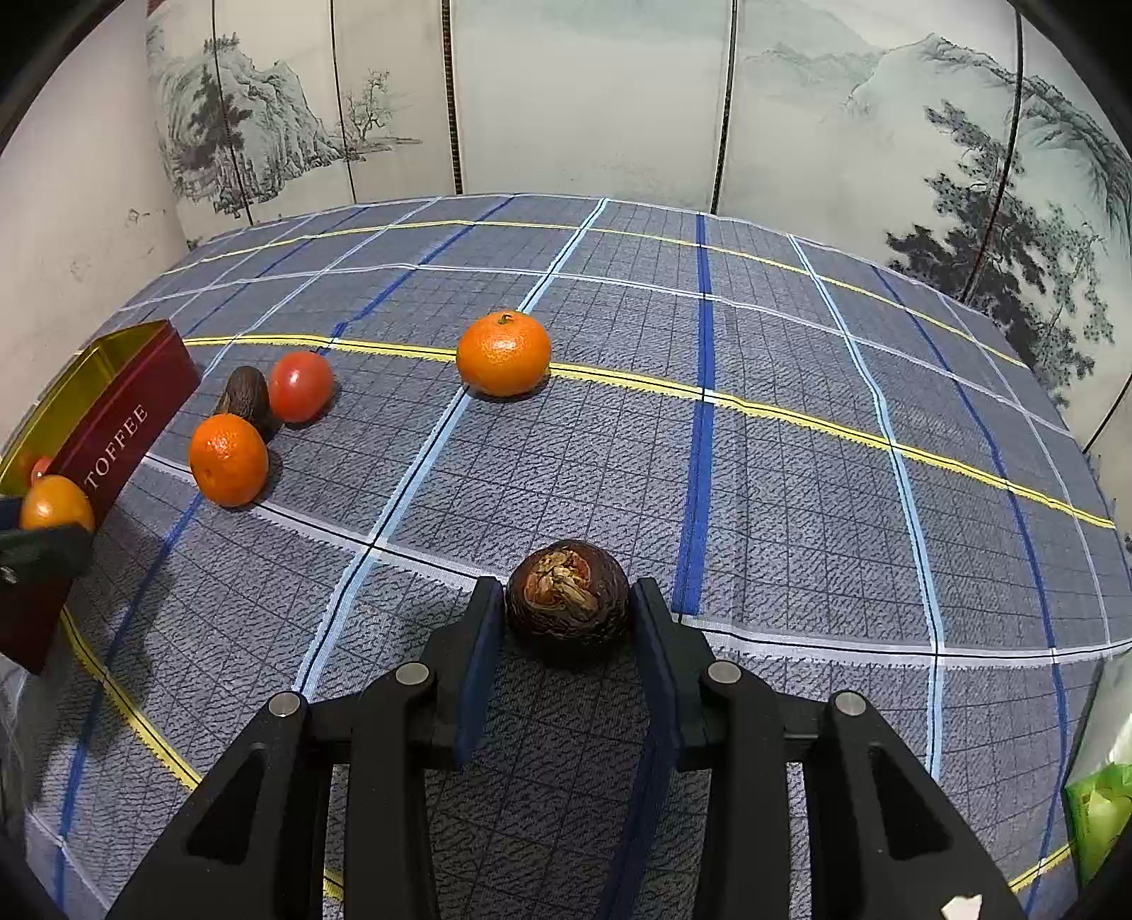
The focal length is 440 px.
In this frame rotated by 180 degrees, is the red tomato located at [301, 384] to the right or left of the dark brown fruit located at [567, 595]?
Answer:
right
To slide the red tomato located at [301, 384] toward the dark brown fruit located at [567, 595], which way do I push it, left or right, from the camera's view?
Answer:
right
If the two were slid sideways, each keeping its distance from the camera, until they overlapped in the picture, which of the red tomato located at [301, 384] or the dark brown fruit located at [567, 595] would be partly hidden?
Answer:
the red tomato
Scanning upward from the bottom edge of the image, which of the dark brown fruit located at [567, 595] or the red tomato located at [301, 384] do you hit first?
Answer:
the dark brown fruit
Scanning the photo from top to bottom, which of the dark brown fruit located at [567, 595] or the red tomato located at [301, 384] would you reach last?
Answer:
the dark brown fruit
